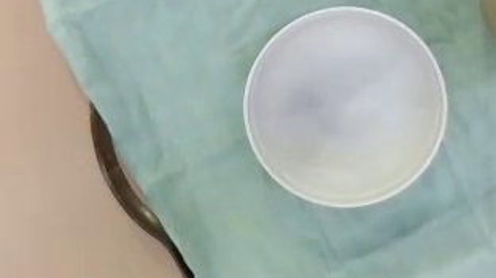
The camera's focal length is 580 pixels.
Am I right that the white bowl is wider than 90 mm? Yes or no?
Answer:
Yes.
